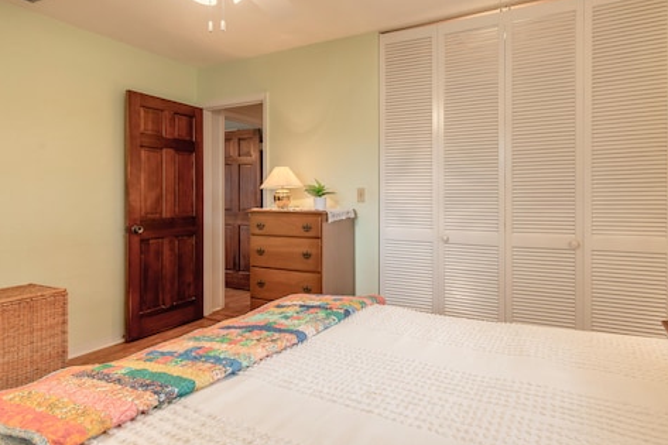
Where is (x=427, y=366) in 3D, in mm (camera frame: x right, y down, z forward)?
(289, 434, 1208)

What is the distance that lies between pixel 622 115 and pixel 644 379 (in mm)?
1751

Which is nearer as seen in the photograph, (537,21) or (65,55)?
(537,21)

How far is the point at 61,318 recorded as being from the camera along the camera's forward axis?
8.83 ft

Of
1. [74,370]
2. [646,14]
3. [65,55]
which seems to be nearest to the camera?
[74,370]

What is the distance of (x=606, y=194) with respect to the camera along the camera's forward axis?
7.42 ft

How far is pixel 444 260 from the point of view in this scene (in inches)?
111

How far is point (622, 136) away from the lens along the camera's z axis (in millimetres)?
2191

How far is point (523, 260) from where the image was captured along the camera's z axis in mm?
2538

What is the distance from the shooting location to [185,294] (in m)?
3.76

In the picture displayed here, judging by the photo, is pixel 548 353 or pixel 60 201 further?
pixel 60 201

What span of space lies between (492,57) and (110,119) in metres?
2.98

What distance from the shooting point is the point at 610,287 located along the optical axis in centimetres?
230

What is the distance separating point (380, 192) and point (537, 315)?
4.51 feet

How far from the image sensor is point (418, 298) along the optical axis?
2932 millimetres

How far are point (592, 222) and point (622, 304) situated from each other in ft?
1.67

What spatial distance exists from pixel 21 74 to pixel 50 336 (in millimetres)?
1750

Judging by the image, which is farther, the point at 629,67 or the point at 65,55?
the point at 65,55

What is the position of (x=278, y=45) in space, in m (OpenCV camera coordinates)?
(-0.46, -1.51, 3.28)

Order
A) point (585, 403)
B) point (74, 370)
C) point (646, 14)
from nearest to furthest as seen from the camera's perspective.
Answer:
1. point (585, 403)
2. point (74, 370)
3. point (646, 14)

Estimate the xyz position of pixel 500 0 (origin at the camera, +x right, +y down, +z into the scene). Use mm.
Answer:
(1101, -1461, 2420)

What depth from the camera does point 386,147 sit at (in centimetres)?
298

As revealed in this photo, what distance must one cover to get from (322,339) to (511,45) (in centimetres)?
225
